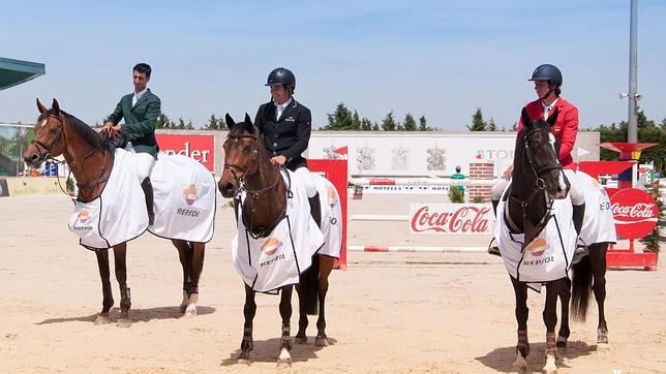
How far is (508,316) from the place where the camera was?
933 cm

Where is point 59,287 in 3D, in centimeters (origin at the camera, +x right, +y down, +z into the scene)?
(-358, 132, 1117)

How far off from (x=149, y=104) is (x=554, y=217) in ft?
15.5

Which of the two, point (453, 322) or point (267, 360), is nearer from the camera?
point (267, 360)

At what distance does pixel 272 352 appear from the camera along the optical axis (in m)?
7.36

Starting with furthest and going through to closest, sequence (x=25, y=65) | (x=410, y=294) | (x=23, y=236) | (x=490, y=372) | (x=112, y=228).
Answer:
(x=25, y=65)
(x=23, y=236)
(x=410, y=294)
(x=112, y=228)
(x=490, y=372)

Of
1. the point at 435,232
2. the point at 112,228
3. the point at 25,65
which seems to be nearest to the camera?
the point at 112,228

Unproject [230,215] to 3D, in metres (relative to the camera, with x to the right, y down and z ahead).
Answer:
(-3.03, 0.84, 25.16)

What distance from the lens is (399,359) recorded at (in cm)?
710

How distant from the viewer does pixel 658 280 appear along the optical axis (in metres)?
12.4

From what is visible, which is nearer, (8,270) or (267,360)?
(267,360)

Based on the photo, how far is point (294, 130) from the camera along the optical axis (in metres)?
7.41

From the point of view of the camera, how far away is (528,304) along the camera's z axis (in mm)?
10305

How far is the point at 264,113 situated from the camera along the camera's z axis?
24.4 ft

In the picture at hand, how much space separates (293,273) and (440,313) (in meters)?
3.25

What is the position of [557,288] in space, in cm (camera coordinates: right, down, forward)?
(176, 80, 669)

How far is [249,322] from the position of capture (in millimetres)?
6938

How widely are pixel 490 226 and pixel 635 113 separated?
1039cm

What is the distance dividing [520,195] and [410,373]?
1612 mm

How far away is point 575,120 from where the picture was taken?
23.3 ft

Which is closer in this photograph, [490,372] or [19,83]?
[490,372]

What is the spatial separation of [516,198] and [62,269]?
8.56 m

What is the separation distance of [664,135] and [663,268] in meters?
46.1
